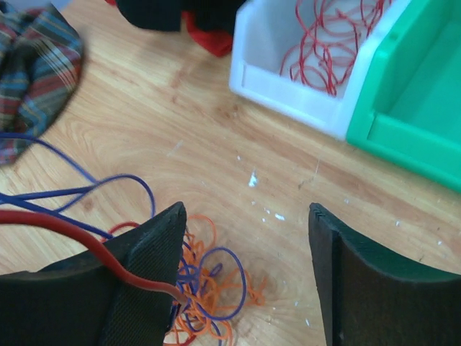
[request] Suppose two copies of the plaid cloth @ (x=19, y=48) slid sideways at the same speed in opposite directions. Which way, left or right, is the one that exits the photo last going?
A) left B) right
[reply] B
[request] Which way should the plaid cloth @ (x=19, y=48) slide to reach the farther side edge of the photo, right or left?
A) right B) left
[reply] A
